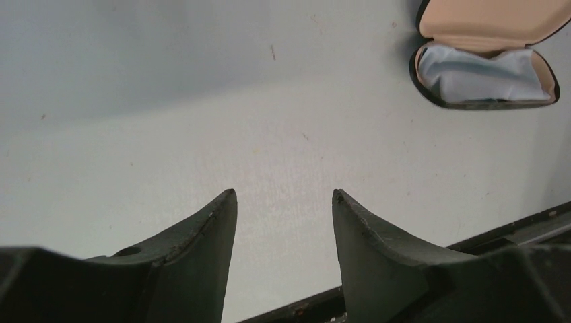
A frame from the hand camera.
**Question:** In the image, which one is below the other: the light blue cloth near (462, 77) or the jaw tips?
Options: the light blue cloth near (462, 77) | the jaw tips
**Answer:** the jaw tips

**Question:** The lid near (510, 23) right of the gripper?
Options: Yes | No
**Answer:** Yes

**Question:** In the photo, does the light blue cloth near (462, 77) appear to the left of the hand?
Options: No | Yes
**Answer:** No

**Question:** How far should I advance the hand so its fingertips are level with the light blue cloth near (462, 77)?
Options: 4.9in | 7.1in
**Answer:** 4.9in

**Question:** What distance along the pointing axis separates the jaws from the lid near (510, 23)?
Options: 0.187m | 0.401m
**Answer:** 0.187m

